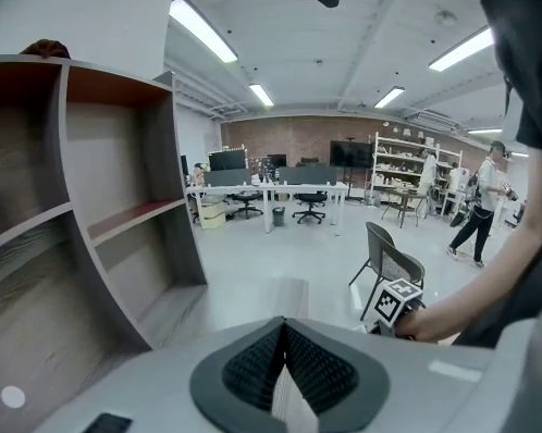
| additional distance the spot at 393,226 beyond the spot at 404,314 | 8 ft |
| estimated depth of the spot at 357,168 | 14 ft |
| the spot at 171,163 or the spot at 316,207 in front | The spot at 171,163 |
